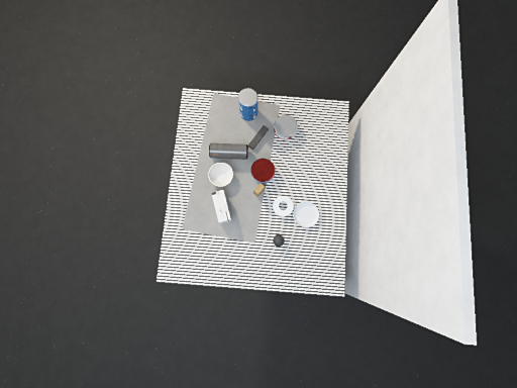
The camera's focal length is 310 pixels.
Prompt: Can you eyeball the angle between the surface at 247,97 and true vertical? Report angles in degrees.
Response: 90°.

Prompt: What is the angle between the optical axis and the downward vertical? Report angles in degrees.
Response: 11°.

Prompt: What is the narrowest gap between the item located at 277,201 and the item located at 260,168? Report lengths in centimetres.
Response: 6.4 cm.

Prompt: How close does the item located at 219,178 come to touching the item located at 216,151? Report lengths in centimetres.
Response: 1.6 cm.

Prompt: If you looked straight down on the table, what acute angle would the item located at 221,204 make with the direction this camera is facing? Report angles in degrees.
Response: 20°.

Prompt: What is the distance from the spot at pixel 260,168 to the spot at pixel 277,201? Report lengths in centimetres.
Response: 12.9 cm.

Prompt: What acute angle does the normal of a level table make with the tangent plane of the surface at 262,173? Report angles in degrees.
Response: 90°.

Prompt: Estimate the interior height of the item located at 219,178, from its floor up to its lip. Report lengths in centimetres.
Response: 2.5 cm.

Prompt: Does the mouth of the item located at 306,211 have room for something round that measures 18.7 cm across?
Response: No.

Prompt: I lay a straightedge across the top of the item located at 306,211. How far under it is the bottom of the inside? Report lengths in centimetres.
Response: 1.0 cm.

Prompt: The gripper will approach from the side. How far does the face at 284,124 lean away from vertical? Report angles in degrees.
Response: 90°.

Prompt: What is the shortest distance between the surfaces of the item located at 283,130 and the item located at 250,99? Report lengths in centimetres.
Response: 7.2 cm.

